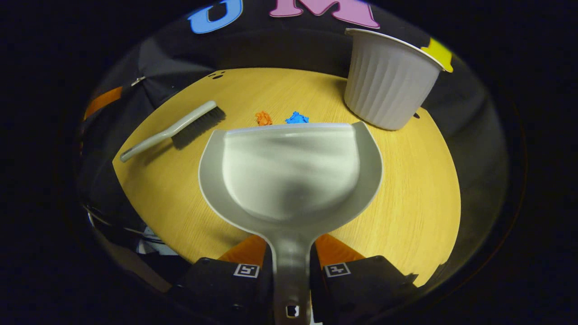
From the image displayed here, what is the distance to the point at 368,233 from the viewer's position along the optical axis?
17.5cm

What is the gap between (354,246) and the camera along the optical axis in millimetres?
166

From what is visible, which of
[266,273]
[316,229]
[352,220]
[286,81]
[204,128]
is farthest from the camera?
[286,81]

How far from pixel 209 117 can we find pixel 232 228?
0.253 m

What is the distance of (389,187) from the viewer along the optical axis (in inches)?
8.47

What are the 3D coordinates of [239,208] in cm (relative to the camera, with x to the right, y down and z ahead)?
(-5.8, 5.5, 15.1)

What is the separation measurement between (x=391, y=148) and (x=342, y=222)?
9.80 inches

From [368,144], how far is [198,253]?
30.2 cm

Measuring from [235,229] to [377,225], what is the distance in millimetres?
218

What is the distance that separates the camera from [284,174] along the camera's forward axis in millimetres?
173

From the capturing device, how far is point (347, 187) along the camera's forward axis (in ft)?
0.522

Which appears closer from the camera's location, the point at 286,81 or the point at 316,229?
the point at 316,229

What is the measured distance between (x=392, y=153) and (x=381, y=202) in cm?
13.3

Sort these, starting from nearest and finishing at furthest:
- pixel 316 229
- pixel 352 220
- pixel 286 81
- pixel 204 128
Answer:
pixel 316 229, pixel 352 220, pixel 204 128, pixel 286 81

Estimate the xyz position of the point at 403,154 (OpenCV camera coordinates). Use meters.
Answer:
(0.258, -0.031, 0.254)

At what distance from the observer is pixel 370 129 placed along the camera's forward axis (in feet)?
0.957

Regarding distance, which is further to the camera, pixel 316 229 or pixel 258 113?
pixel 258 113

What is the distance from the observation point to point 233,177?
172 mm

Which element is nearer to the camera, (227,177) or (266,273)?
(266,273)

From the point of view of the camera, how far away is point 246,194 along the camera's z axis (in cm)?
16.5

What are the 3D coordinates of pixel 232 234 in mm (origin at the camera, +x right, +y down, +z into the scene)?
(-82, 111, 173)

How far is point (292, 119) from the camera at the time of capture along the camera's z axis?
0.868ft

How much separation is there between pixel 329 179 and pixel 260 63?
636 mm
